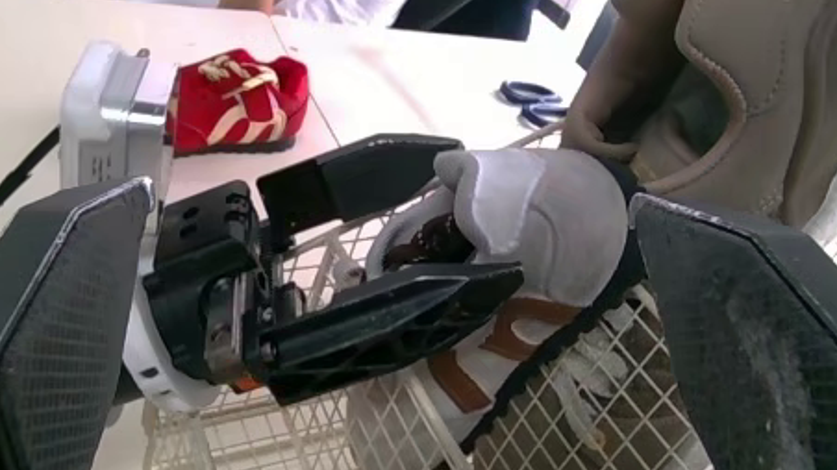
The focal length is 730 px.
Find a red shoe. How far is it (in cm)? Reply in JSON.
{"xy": [239, 102], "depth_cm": 53.9}
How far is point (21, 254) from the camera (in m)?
0.073
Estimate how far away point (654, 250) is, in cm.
9.9
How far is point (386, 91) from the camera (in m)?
0.744
